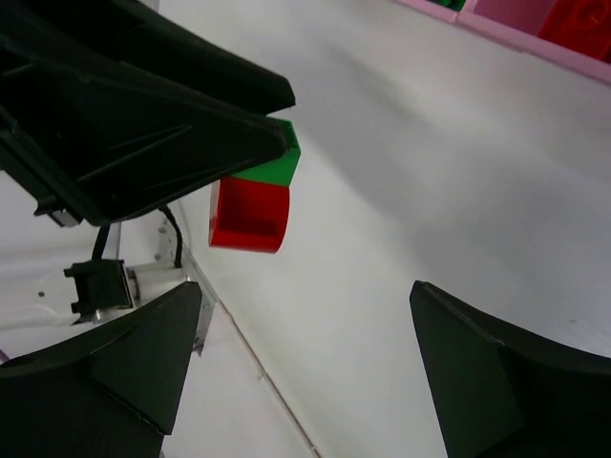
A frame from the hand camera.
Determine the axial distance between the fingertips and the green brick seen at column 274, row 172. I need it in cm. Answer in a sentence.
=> Along the gripper's pointing direction, the green brick seen at column 274, row 172 lies ahead of the fingertips by 4.8 centimeters.
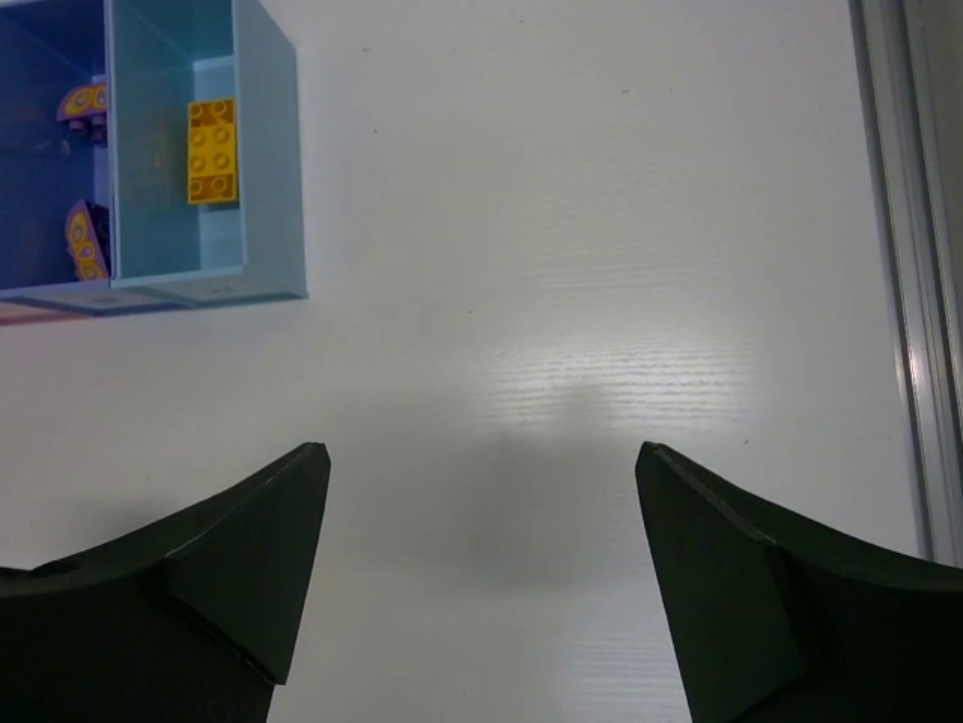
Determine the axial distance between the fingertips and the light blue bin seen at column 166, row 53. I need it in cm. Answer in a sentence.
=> Along the gripper's pointing direction, the light blue bin seen at column 166, row 53 lies ahead of the fingertips by 29.7 centimeters.
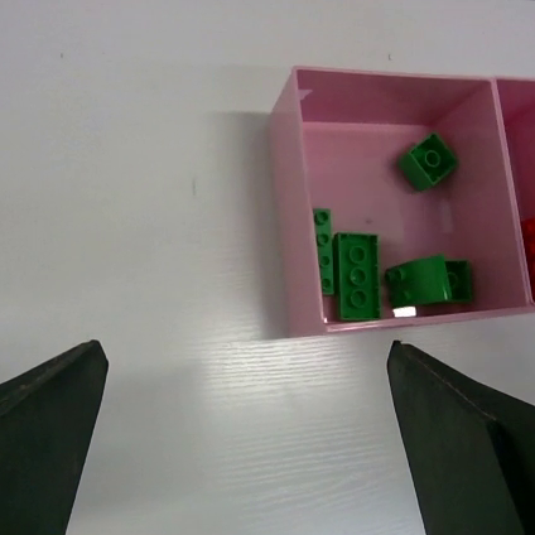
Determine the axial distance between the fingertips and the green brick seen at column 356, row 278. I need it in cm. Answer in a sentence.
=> Along the gripper's pointing direction, the green brick seen at column 356, row 278 lies ahead of the fingertips by 15.5 centimeters.
